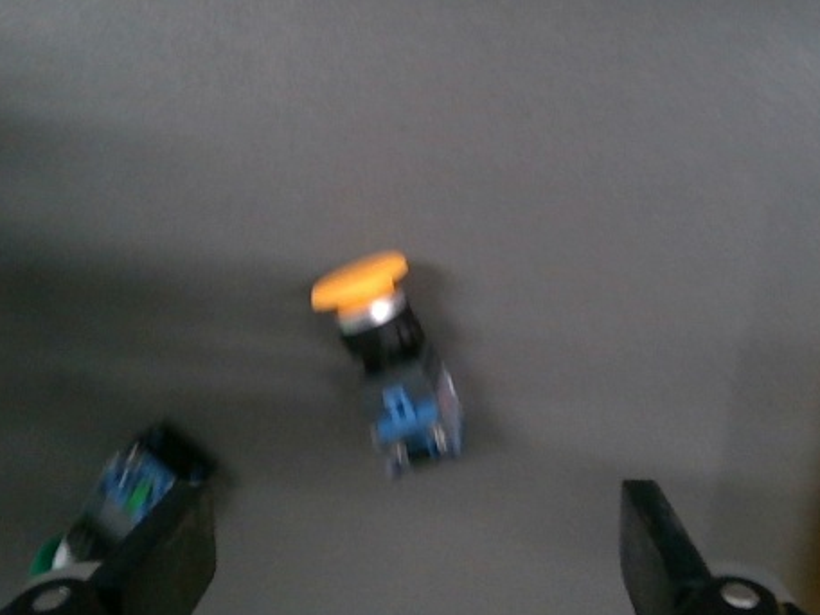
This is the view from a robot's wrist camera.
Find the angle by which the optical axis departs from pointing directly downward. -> 15 degrees.
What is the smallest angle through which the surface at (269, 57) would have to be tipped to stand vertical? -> 90 degrees.
